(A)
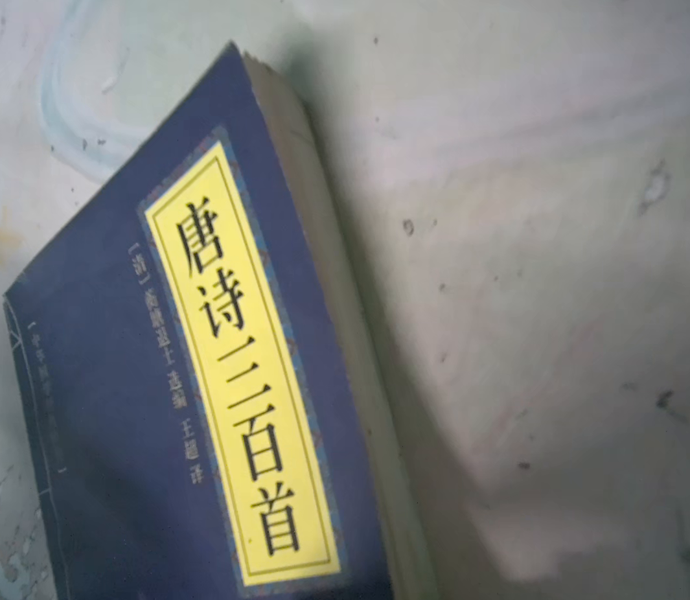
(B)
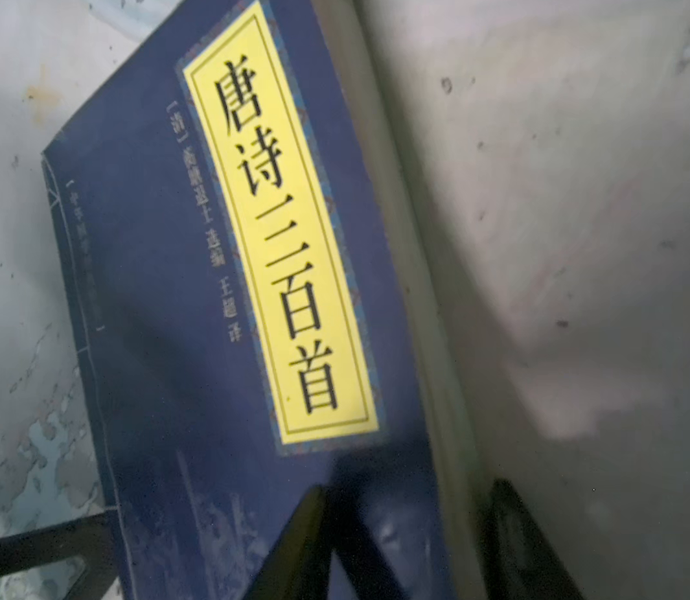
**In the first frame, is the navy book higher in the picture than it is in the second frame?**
no

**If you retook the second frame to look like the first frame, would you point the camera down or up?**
up

